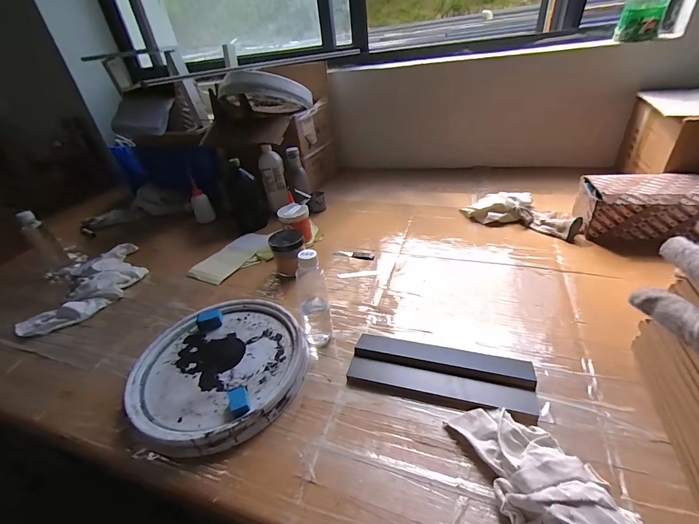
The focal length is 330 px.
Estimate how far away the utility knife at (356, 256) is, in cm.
86.6
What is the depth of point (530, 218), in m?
0.89
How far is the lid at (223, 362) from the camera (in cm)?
58.9
